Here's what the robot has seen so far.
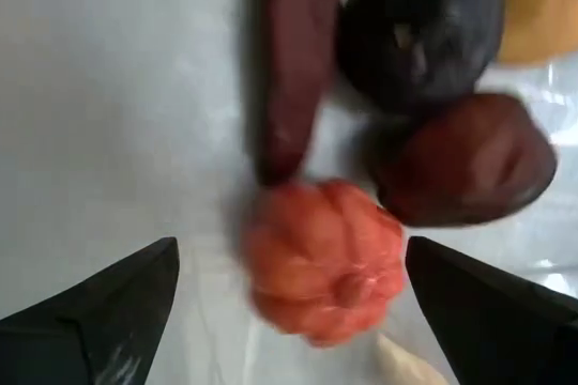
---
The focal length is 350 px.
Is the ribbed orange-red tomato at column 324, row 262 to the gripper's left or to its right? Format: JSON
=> {"answer": "right"}
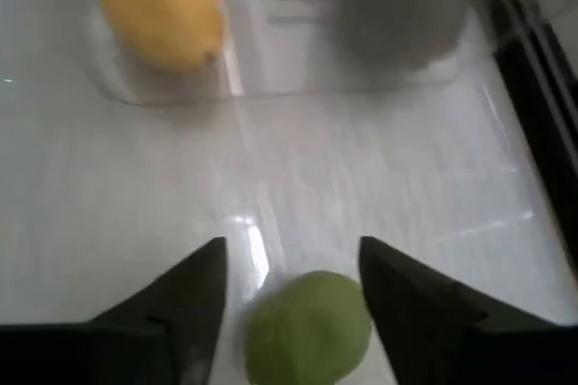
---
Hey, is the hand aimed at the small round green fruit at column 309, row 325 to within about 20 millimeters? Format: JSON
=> {"answer": false}
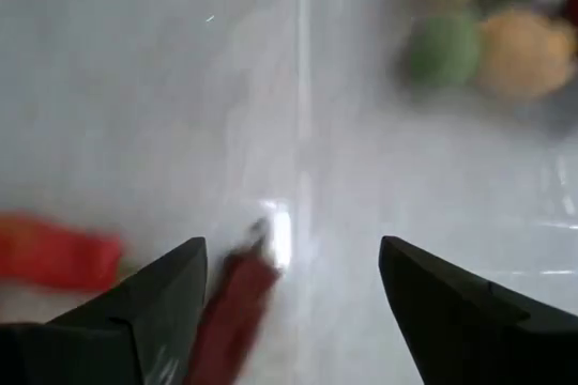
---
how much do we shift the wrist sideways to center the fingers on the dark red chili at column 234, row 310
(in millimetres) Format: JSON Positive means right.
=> {"right_mm": -25}
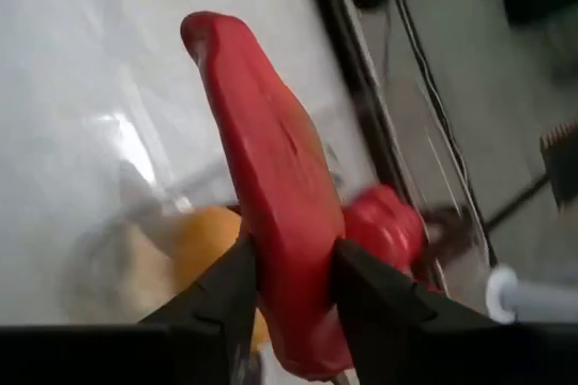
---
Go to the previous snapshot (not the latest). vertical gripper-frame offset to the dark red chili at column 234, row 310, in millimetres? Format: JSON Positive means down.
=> {"down_mm": 67}
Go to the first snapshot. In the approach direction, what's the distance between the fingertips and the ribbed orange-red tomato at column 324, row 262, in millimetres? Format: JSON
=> {"answer_mm": 26}
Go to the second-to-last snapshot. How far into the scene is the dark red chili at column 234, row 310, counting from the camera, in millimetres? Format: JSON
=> {"answer_mm": 186}
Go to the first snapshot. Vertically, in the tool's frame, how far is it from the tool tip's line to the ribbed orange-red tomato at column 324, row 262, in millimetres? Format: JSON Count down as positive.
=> {"down_mm": 19}
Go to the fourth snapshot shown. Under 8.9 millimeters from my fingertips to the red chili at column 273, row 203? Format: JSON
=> {"answer": false}
